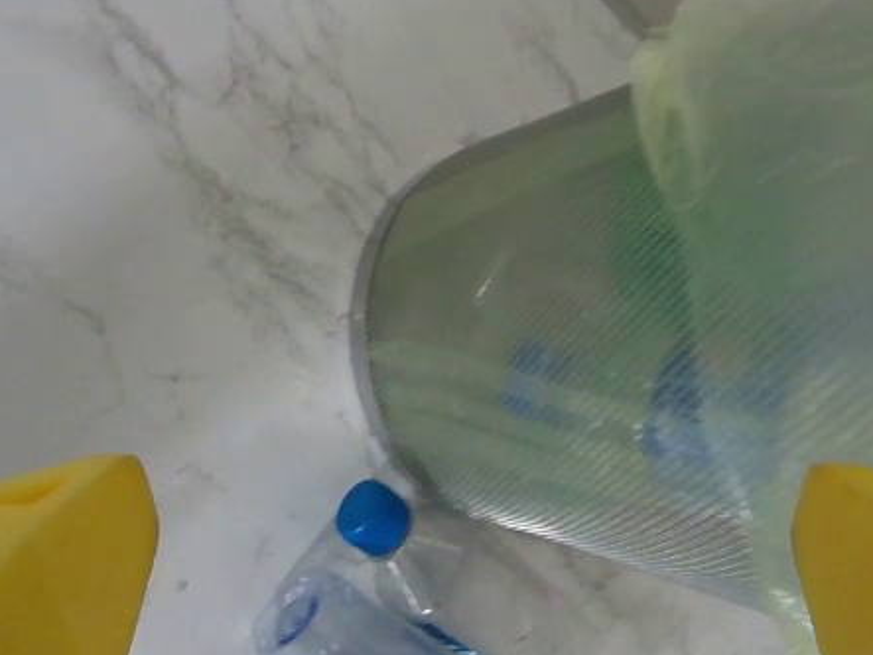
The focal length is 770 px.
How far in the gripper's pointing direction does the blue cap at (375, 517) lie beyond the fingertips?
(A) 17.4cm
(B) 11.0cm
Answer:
A
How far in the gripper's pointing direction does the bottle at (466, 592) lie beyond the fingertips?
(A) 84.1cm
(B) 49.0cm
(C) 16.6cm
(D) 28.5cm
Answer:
C
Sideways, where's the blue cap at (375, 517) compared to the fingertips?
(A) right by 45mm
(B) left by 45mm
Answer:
B
